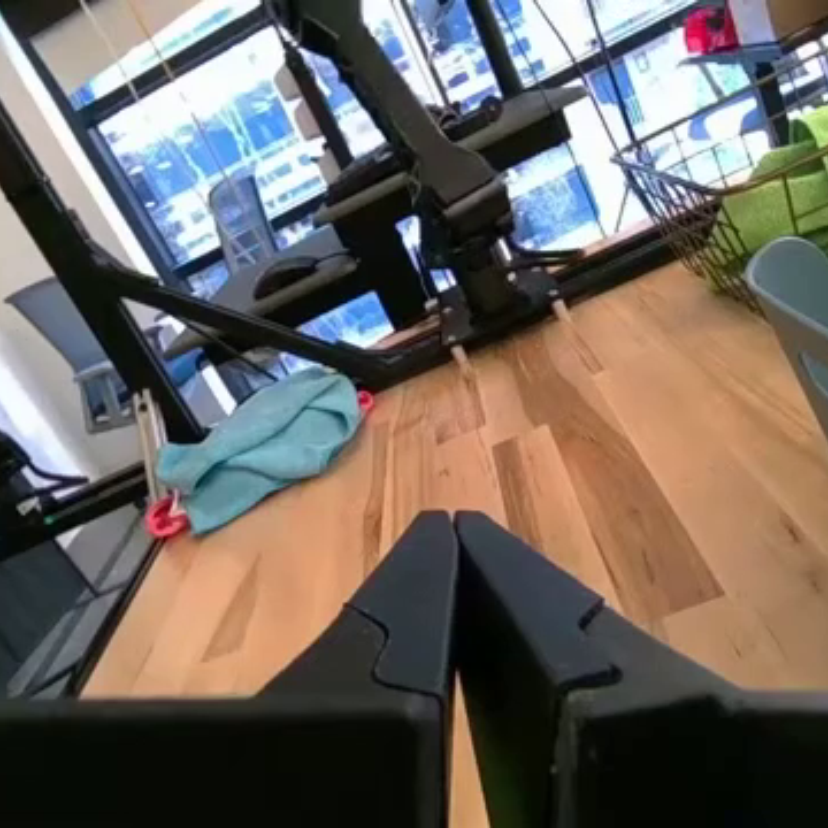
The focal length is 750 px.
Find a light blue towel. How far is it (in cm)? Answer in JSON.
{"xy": [274, 445], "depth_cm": 68.8}
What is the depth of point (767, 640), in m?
0.295
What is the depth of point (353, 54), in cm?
70.1
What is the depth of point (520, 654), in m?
0.070
